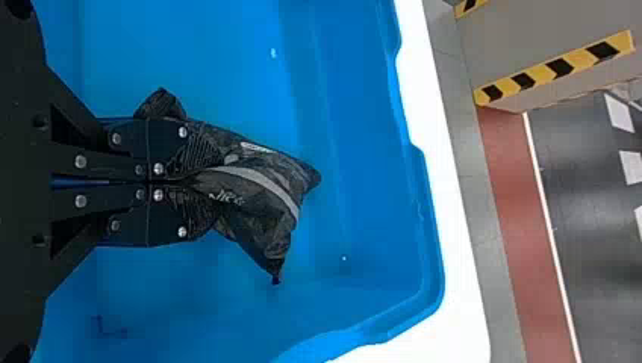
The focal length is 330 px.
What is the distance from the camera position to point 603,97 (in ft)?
15.200

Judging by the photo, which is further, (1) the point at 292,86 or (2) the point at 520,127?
(2) the point at 520,127

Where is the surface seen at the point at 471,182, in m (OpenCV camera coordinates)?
(0.873, 0.012, 1.958)

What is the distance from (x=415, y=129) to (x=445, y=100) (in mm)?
1728

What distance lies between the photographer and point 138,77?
0.203 meters

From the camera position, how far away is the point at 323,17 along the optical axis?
29.5 centimetres

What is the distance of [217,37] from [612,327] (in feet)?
13.871

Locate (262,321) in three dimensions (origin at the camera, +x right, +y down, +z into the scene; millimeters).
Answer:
(-37, 84, 195)

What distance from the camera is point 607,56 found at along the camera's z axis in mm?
1654

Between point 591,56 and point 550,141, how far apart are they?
1.449 m

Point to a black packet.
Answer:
(261, 182)

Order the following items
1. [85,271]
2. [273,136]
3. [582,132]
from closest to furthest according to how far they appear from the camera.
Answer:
[85,271] → [273,136] → [582,132]

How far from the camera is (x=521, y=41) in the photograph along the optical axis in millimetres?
1922

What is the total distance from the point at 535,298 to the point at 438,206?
2.384 meters

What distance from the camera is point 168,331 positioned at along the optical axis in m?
0.179

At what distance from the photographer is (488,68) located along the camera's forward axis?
207.5 centimetres

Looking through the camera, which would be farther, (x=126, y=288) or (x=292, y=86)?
(x=292, y=86)

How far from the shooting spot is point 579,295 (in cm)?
271.2
